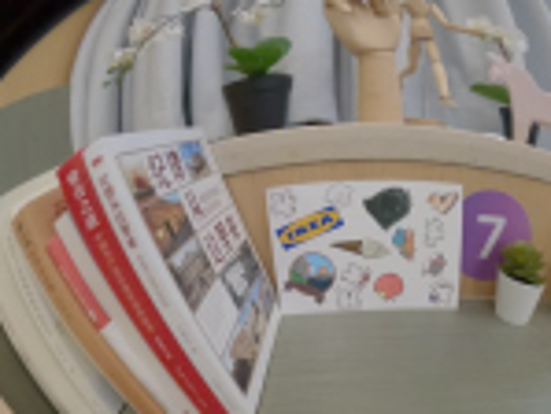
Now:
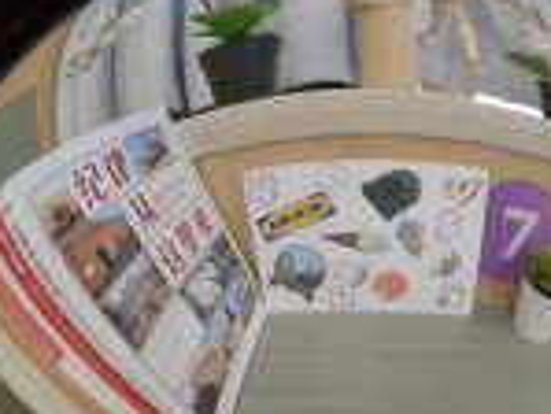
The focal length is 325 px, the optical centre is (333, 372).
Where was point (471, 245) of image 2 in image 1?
[453, 248]
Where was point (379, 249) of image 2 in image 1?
[378, 254]
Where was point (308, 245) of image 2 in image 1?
[320, 252]
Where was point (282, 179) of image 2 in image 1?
[299, 195]
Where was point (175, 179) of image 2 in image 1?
[213, 188]
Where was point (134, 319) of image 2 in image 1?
[190, 285]
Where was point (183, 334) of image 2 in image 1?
[223, 311]
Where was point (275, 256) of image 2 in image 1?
[291, 263]
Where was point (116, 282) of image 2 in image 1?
[178, 251]
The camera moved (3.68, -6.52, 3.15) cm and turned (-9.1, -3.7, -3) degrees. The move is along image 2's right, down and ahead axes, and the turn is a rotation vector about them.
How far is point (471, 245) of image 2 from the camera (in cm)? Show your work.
In image 1: (453, 248)
Lens distortion: too large to triangulate
Depth by eye ≈ 25.9 cm
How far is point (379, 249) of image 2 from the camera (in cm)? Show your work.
In image 1: (378, 254)
Lens distortion: too large to triangulate
Depth by eye ≈ 27.3 cm
